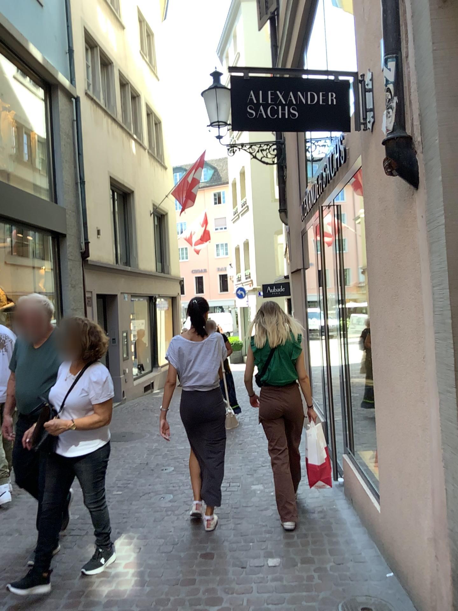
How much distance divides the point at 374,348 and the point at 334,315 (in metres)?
1.48

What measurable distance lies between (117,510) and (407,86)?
3.72 metres

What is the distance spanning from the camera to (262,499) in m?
4.18

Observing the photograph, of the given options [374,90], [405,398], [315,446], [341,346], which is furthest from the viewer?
[341,346]

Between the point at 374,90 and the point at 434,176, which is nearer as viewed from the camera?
the point at 434,176

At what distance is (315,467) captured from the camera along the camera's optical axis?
372cm

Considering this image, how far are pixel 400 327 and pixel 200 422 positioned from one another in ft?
5.87

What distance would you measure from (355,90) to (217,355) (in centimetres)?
198

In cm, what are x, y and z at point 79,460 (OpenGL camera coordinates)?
(-90, -93, -301)

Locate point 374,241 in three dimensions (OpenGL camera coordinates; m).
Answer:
(0.83, 0.36, -2.91)

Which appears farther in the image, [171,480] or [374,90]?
[171,480]

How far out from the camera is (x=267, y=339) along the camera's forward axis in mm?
3750

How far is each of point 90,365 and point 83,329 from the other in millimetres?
219

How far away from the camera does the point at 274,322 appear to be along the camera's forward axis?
3.74m

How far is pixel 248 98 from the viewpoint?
269 cm

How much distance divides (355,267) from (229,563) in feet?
8.15

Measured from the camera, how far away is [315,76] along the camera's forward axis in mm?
2791

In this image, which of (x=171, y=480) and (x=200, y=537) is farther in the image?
(x=171, y=480)

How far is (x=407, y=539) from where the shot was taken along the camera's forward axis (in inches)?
100.0

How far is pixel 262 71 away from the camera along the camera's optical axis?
106 inches

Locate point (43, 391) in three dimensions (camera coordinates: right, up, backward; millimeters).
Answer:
(-1253, -587, -3398)

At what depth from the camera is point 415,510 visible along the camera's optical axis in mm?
2359

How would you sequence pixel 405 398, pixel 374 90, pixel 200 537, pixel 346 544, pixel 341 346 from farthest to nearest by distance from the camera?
pixel 341 346 → pixel 200 537 → pixel 346 544 → pixel 405 398 → pixel 374 90
